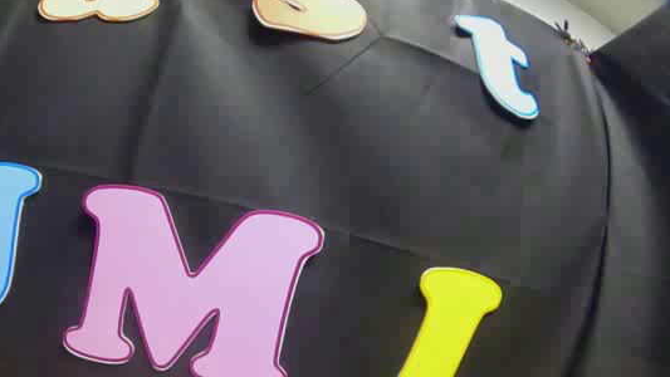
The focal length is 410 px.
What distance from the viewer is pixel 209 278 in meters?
0.523

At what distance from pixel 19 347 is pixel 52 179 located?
32.4cm

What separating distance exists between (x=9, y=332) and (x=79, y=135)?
385 millimetres

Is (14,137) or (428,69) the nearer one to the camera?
(14,137)

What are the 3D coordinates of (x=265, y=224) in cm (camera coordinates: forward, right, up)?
(55.4, -9.6, -5.7)

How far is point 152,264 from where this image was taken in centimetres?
50.5

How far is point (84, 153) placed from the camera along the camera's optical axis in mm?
504

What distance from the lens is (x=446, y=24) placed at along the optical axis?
2.366 ft

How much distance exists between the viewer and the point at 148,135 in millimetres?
534

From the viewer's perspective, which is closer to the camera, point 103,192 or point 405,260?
point 103,192

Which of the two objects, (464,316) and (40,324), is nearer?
(40,324)

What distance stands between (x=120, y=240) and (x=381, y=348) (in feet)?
1.437

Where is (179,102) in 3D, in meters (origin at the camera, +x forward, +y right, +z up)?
(0.552, -0.215, 0.151)

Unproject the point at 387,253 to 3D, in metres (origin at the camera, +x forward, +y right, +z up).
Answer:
(0.601, 0.082, -0.105)

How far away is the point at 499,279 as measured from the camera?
0.648 m

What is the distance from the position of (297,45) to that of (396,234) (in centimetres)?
36.6

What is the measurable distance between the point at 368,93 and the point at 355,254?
28.5 cm

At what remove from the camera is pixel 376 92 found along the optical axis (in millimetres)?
640

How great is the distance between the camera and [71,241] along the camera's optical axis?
1.578 ft

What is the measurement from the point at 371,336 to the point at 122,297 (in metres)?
0.383

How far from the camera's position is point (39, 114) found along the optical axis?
1.614 ft
